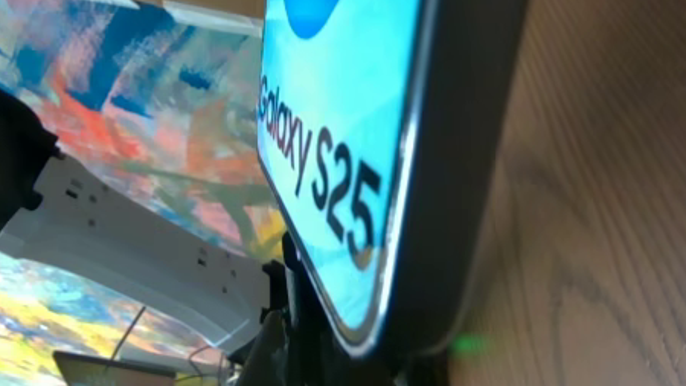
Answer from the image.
Checking the surface at column 159, row 14 against the surface at column 497, row 382, the one with less depth is the surface at column 497, row 382.
Given the surface at column 121, row 330 and the surface at column 419, row 284, the farther one from the lens is the surface at column 121, row 330.
From where the picture was taken, the surface at column 630, row 20 is about 288 mm away.
Checking the surface at column 54, row 22 against the surface at column 80, row 308, the one with less depth is the surface at column 54, row 22.
The actual distance between the surface at column 121, row 330 and the surface at column 80, row 308 is close to 185 mm.
Taking depth into account, the surface at column 419, row 284 and the surface at column 630, row 20 are 314 mm apart.
